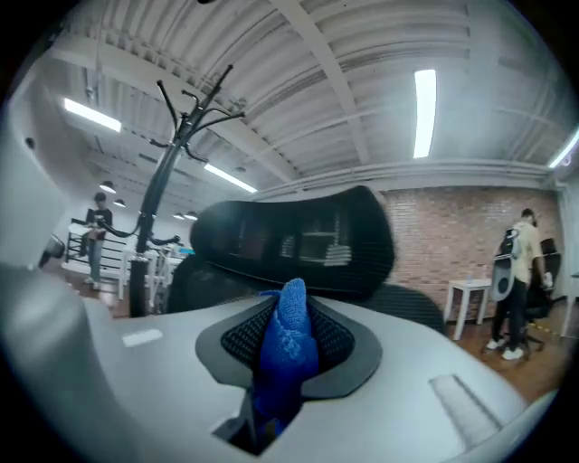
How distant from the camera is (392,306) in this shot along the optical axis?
0.406ft

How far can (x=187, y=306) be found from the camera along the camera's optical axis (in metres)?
0.24

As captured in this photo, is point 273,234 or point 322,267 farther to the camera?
point 273,234

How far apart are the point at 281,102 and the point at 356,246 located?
2.19 metres

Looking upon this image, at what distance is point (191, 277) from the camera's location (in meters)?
0.27

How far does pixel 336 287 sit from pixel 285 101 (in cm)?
221.2

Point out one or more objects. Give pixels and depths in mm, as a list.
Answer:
- blue cloth [287, 336]: 71 mm

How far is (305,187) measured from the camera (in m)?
3.06

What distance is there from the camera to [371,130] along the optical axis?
1643 millimetres

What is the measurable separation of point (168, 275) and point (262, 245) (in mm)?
1964

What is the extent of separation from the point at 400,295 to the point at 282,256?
0.540 feet

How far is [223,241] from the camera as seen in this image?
0.858 feet

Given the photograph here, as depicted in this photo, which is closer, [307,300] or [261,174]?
[307,300]

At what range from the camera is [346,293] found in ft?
0.49

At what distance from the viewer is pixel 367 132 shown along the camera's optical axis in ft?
5.55

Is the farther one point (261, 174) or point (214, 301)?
point (261, 174)

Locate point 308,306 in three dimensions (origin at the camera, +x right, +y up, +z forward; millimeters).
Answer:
(12, -57, 93)

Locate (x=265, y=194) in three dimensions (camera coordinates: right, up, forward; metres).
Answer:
(-0.726, 0.942, 3.717)
